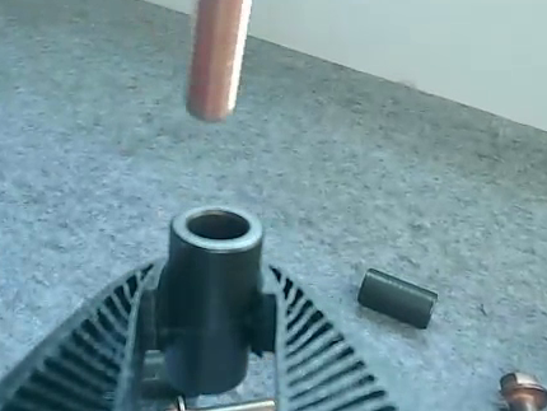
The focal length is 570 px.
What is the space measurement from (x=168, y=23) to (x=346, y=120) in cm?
23.3

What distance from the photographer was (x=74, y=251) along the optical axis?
0.983 feet

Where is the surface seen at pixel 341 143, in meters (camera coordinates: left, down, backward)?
(-0.049, -0.045, -0.410)

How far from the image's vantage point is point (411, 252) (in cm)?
32.5

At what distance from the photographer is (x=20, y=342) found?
0.830ft

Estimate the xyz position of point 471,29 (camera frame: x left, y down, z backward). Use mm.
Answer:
(-152, -136, -445)

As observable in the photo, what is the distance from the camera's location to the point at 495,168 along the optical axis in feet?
1.32

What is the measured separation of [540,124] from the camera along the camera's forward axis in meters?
0.45

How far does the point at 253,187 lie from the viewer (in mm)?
358

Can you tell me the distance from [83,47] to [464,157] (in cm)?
33.5

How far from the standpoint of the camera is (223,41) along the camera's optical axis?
0.325ft

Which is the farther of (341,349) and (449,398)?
(449,398)

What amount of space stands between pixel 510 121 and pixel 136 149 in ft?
0.95

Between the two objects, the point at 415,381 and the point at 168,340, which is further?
the point at 415,381

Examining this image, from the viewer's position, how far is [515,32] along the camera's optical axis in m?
0.43

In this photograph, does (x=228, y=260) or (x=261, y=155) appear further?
(x=261, y=155)

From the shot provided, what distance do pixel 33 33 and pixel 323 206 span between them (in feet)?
1.12

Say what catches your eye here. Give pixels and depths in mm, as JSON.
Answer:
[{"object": "spare sleeve", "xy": [398, 298], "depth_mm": 278}, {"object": "black sleeve", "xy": [215, 299], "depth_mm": 117}]
